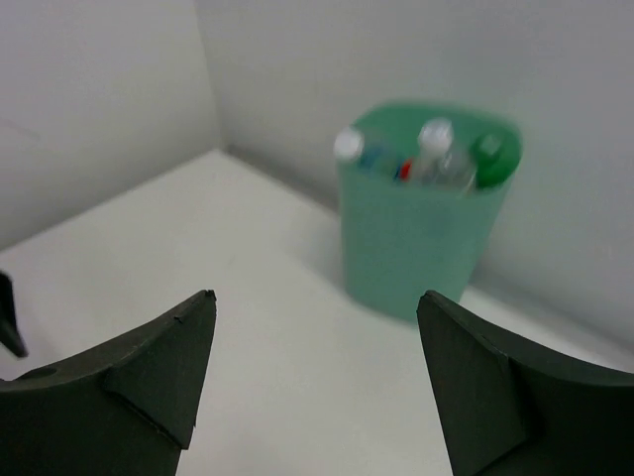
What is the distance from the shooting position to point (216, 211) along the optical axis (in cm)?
81.9

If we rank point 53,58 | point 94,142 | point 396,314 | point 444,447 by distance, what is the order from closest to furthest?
1. point 444,447
2. point 396,314
3. point 53,58
4. point 94,142

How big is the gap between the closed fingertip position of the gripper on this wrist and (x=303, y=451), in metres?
0.39

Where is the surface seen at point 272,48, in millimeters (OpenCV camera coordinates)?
(-105, -396, 788)

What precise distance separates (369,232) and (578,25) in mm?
331

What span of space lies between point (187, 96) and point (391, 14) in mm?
601

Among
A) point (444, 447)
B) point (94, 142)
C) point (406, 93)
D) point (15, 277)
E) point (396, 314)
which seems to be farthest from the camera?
point (94, 142)

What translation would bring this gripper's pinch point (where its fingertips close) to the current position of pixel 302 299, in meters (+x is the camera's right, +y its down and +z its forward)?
(-0.033, 0.072, 0.492)

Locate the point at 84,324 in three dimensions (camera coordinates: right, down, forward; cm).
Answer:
(-37.8, 12.9, 60.9)

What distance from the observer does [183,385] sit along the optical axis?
11.3 centimetres

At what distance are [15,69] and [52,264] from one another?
1.201ft

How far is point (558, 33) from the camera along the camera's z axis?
451mm

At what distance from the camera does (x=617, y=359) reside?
21.90 inches

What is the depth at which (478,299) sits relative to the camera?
25.15 inches

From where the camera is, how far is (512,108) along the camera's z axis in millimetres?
526

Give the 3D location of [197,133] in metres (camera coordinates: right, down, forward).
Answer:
(-0.342, -0.295, 1.048)

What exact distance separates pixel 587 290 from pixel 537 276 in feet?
0.23

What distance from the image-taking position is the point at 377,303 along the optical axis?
584 millimetres

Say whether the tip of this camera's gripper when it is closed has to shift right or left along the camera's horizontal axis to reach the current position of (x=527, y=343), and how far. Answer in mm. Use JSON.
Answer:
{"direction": "right", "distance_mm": 52}

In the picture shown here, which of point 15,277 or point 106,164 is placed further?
point 106,164

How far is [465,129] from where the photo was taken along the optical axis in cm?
55.5

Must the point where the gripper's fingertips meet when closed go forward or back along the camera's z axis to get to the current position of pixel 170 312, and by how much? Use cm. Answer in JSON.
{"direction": "back", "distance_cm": 3.1}

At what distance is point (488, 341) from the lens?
0.09m

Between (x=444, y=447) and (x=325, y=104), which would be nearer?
(x=444, y=447)

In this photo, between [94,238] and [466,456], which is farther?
[94,238]

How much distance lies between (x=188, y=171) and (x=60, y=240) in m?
0.31

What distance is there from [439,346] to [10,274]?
827 millimetres
